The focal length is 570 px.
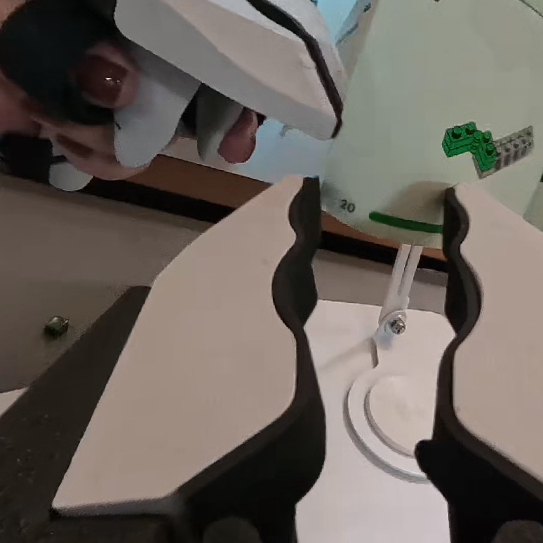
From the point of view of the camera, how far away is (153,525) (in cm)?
6.6

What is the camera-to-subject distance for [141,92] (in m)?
0.156

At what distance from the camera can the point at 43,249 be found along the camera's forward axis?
425 millimetres

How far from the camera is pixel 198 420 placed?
7.6cm

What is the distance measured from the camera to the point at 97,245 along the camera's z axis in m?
0.442

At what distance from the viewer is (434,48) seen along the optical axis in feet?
0.409

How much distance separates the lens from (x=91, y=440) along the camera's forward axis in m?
0.076
